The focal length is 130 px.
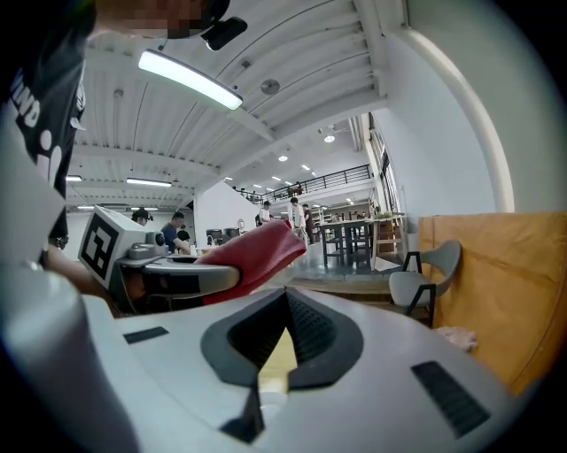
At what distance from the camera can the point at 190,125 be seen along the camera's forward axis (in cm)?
164.4

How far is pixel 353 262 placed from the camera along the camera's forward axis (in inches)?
87.31

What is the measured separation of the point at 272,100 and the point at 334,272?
2.886 m

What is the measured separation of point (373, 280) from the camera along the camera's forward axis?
1518 millimetres

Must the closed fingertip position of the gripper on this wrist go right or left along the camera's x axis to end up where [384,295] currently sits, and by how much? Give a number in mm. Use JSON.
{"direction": "right", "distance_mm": 1146}

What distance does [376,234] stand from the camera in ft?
5.401

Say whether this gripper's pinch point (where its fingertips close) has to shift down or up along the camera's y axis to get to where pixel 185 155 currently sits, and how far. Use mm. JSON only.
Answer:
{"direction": "up", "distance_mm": 1519}

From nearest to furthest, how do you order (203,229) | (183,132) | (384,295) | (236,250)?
1. (236,250)
2. (384,295)
3. (183,132)
4. (203,229)

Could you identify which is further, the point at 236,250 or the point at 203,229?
the point at 203,229

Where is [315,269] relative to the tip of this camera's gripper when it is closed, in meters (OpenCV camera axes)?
(0.608, 0.876, 2.308)

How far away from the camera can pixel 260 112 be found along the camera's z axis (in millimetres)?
1780

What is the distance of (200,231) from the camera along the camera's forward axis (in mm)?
4092

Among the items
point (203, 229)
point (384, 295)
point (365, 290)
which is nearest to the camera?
point (384, 295)

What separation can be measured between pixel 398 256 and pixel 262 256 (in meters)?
2.959

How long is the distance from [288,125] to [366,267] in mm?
2741

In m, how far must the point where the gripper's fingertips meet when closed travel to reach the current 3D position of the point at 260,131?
2.464

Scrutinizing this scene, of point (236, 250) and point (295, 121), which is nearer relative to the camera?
point (236, 250)

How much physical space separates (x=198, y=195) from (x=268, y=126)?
3366 mm

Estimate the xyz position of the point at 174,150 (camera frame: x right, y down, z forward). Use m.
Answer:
(-2.294, -1.461, 2.098)

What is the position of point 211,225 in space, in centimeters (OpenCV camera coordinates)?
(-263.2, 15.4, 442.7)

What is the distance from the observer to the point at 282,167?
16.312 feet

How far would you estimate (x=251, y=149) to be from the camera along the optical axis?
258.9 centimetres

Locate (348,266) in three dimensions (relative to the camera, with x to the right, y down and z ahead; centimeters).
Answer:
(111.0, 79.5, 209.8)

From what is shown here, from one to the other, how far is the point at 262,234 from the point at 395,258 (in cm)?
274.7

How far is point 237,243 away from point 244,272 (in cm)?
3.6

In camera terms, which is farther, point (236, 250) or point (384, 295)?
point (384, 295)

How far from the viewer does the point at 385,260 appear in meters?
1.948
